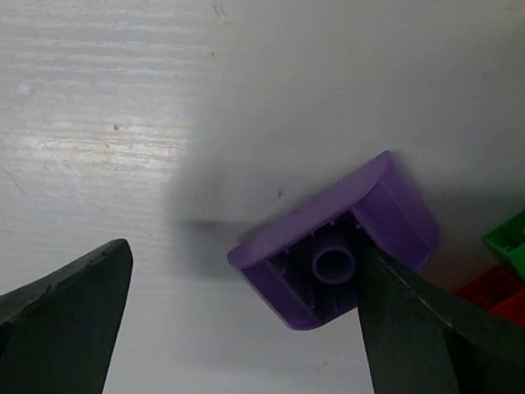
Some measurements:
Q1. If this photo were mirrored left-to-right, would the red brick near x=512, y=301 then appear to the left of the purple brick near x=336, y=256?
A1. yes

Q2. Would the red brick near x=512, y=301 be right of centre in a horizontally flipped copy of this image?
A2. no

